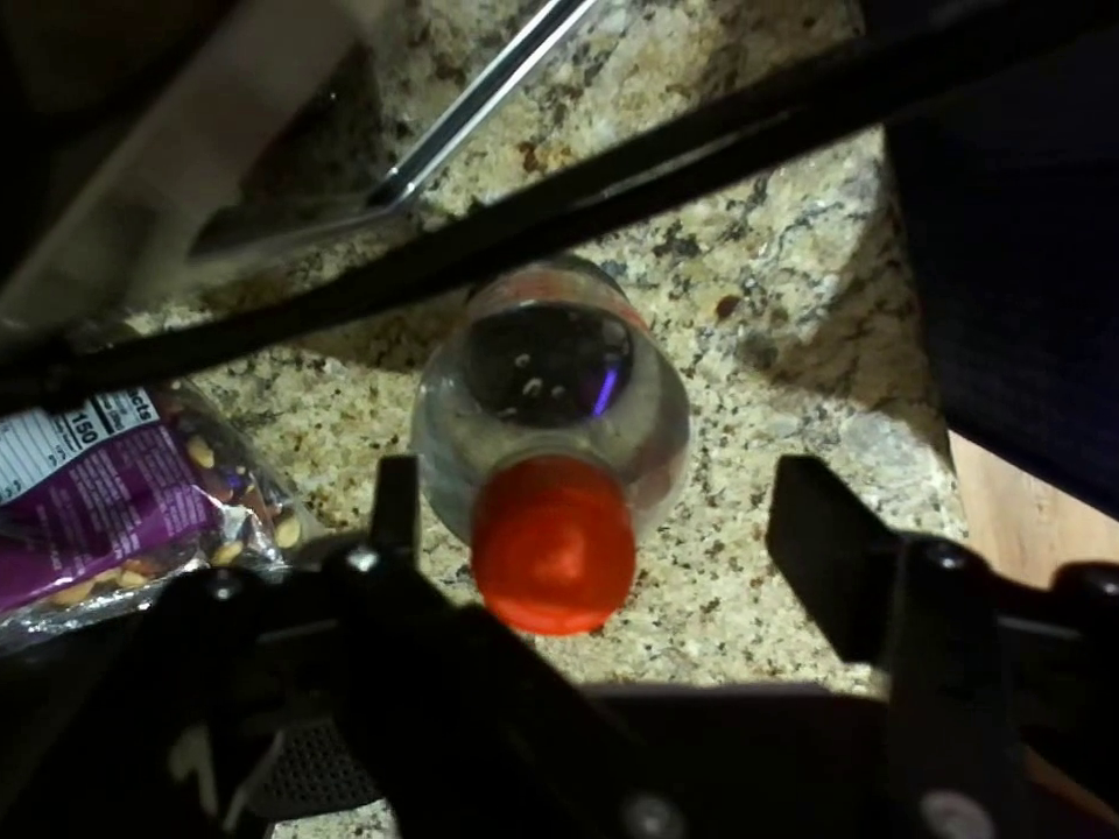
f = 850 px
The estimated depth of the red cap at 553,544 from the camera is 14.3 centimeters.
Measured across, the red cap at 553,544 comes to 2.8 centimeters.
